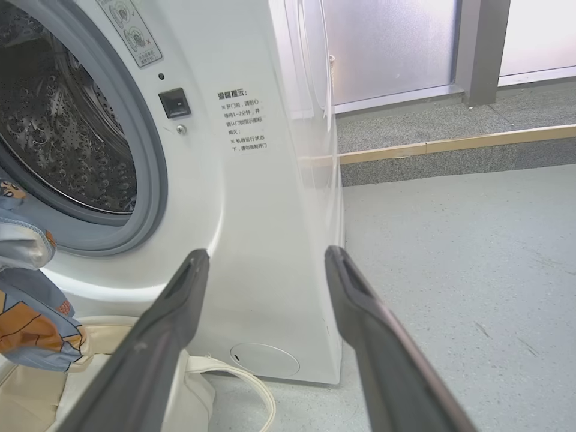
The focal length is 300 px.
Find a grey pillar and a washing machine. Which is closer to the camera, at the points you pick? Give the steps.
Grey pillar: at (472, 66), depth ≈ 90.9 cm
Washing machine: at (141, 105), depth ≈ 25.6 cm
Compare the depths: 25.6 < 90.9
Closer: washing machine
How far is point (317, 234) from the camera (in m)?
0.301
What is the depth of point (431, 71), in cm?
105.4
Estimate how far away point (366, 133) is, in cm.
97.8
